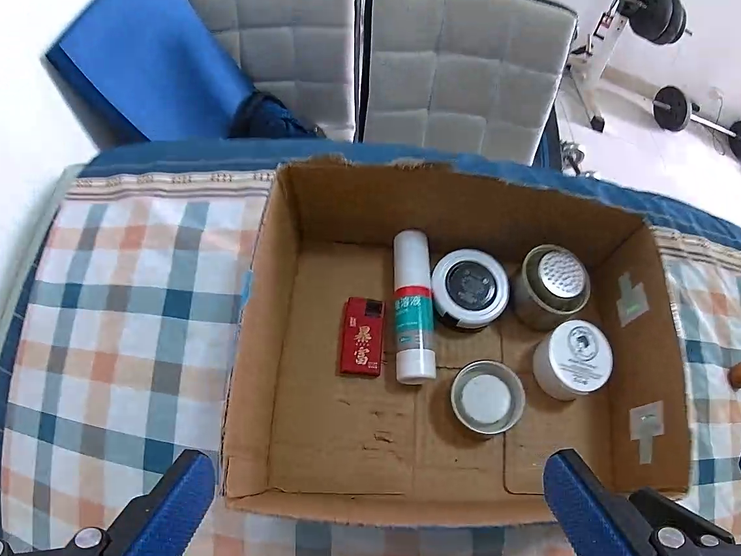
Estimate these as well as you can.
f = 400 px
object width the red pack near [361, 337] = 3.6 centimetres
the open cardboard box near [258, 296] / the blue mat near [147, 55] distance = 58.3 centimetres
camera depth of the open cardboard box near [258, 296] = 26.6 centimetres
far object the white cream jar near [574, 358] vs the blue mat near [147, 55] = The blue mat
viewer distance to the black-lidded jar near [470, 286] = 35.2 centimetres
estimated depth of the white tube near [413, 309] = 33.3 centimetres
